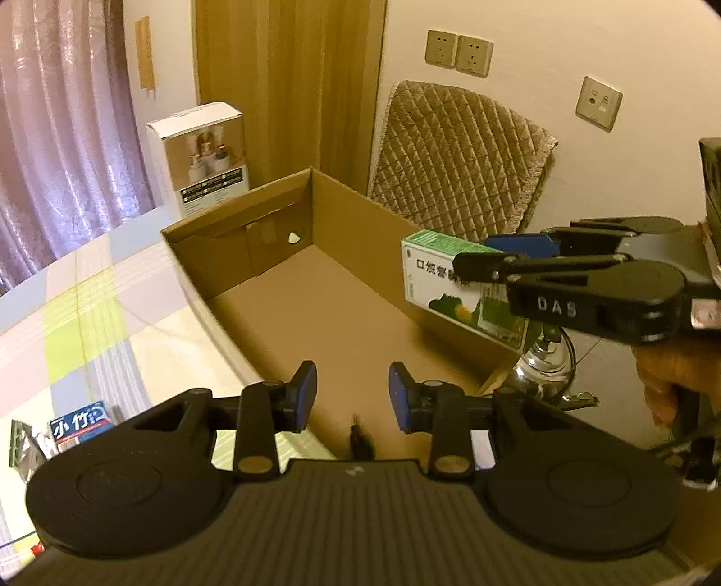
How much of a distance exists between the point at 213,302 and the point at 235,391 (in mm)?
132

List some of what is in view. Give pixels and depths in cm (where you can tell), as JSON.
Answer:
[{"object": "foil packet", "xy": [27, 446]}, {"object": "blue box", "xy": [81, 426], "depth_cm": 23.2}, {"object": "open brown cardboard box", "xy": [325, 316], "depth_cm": 41.1}, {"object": "medicine box", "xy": [446, 284], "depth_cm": 20.5}]

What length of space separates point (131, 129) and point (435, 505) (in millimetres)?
1487

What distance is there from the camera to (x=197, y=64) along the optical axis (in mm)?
451

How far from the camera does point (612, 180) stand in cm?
50.1

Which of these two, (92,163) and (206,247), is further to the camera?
(92,163)

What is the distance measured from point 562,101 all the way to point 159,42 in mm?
892

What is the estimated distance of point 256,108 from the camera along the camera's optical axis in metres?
0.599

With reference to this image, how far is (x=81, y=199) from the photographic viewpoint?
3.309 ft

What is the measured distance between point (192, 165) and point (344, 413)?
39.4 cm

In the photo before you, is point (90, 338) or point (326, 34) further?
point (326, 34)

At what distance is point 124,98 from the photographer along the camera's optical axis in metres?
0.913

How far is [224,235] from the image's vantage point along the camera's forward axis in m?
0.372

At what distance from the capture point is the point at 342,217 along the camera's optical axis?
1.364 feet

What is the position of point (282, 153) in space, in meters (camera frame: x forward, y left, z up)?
(0.720, 0.165, 0.307)

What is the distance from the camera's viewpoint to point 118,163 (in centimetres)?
106.0

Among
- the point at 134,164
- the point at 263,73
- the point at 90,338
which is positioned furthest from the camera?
the point at 134,164

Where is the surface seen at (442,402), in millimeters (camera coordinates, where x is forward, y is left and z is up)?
(89, -25, -32)
